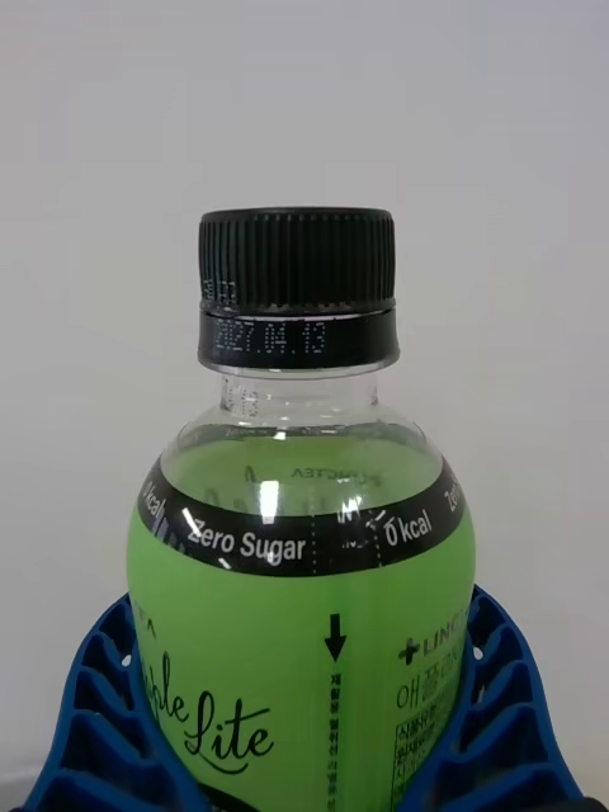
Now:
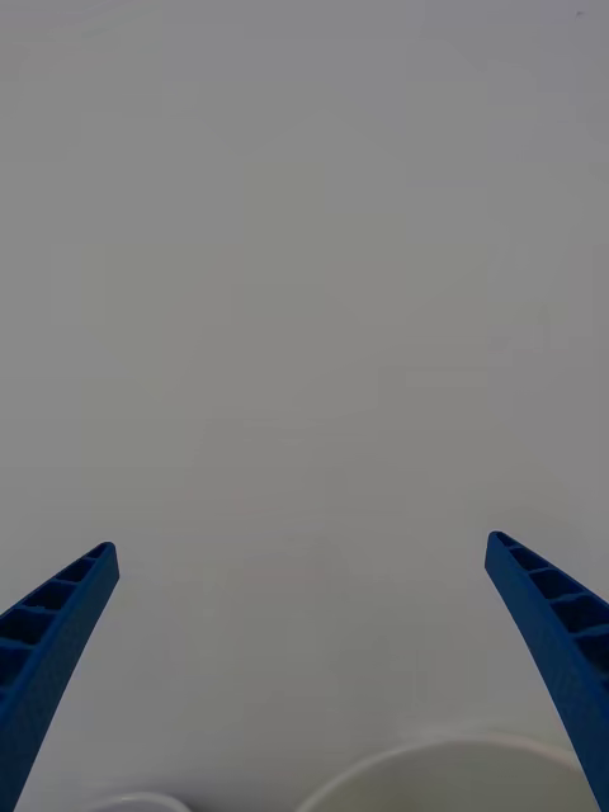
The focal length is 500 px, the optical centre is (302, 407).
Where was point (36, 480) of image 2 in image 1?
out of view
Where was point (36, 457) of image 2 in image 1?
out of view
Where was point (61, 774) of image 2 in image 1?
out of view
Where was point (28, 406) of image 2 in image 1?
out of view
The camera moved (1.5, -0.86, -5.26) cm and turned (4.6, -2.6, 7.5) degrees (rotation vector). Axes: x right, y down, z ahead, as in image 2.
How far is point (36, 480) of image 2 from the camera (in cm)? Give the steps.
Same point in image 1: out of view, so can't triangulate
Estimated depth ~ 29.7 cm
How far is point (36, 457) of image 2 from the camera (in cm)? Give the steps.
Same point in image 1: out of view, so can't triangulate
Estimated depth ~ 29.4 cm
